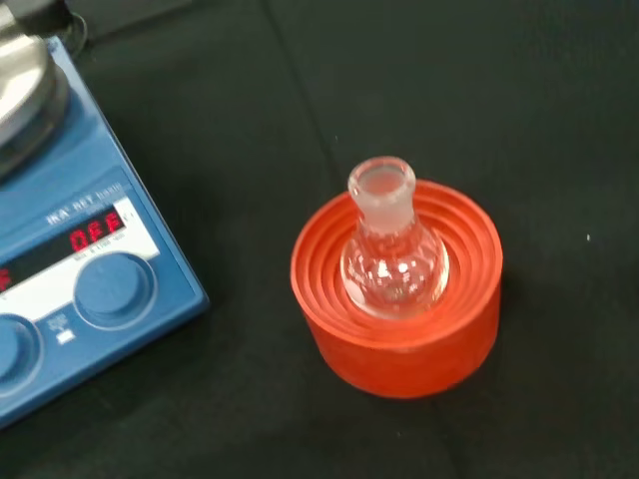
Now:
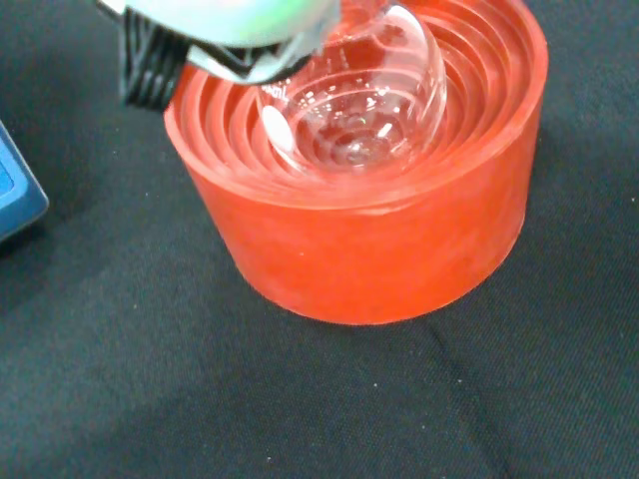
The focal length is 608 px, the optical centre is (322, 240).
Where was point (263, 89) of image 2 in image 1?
[345, 266]
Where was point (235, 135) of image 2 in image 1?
[326, 282]
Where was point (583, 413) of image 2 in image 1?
[511, 461]
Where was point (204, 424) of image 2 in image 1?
[302, 447]
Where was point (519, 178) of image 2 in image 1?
[485, 326]
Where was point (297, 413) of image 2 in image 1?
[354, 446]
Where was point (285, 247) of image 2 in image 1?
[352, 358]
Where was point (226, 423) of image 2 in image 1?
[314, 448]
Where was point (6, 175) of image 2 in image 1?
[190, 288]
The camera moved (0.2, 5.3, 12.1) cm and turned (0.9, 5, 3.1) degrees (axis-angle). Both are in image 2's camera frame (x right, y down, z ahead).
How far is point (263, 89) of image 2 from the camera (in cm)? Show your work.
In image 1: (345, 266)
Lens distortion: small
Corrected for the turn = (345, 266) rotated by (-0.9, -5, -3.1) degrees = (294, 276)
Parallax in y = 276 - 89 = 187 px
Pixels from centre = 276 - 240 = 36 px
Depth = (focal length × move down - pixels from centre × move ahead) / parallax = (608 × 5.3 - 36 × 12.1) / 187 = (3222.4 - 435.6) / 187 = 2786.8 / 187 = 14.9 cm
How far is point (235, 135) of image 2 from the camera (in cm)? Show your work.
In image 1: (326, 282)
Lens distortion: small
Corrected for the turn = (326, 282) rotated by (-0.9, -5, -3.1) degrees = (275, 293)
Parallax in y = 293 - 135 = 158 px
Pixels from centre = 293 - 240 = 53 px
Depth = (focal length × move down - pixels from centre × move ahead) / parallax = (608 × 5.3 - 53 × 12.1) / 158 = (3222.4 - 641.3) / 158 = 2581.1 / 158 = 16.3 cm
